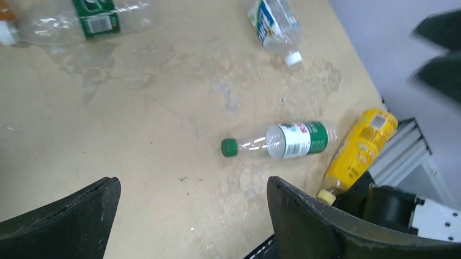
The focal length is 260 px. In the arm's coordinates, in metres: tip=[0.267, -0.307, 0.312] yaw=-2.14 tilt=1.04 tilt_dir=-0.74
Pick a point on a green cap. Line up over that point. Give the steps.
Green cap: at (229, 143)
Where the gripper would land: (146, 182)
Offset right in the picture ~ 0.127 m
Offset up in the picture ~ 0.065 m
Picture right, in the arm's axes = (cos(yaw), sin(yaw)) = (cos(-2.14), sin(-2.14)) = (-0.539, -0.842)
Picture up, in the arm's axes = (-sin(yaw), cos(yaw)) = (0.842, -0.539)
Move = offset right * picture right + offset up * picture up = 0.127 * (-0.539, -0.842) + 0.065 * (0.842, -0.539) = (-0.014, -0.142) m
Goal = tip + move = (0.267, -0.307) + (-0.014, -0.142) = (0.253, -0.449) m
Length of the move = sqrt((-0.014)**2 + (-0.142)**2) = 0.143 m
Lined up already (within 0.02 m)? 0.143 >= 0.02, so no
